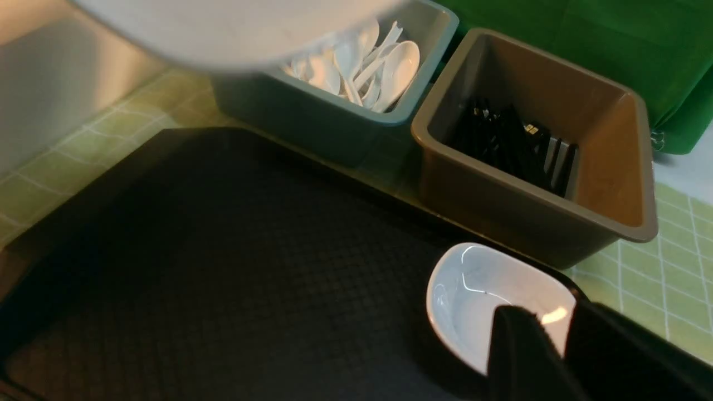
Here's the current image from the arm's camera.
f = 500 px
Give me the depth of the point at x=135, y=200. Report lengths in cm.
The depth is 40.6 centimeters.
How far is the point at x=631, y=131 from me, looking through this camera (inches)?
About 20.5 inches.
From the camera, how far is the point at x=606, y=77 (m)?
0.569 meters, roughly.
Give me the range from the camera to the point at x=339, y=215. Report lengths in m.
Roughly 0.455 meters from the viewpoint.
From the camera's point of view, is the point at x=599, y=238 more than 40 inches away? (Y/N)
N
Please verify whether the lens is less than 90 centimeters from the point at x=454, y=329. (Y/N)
Y
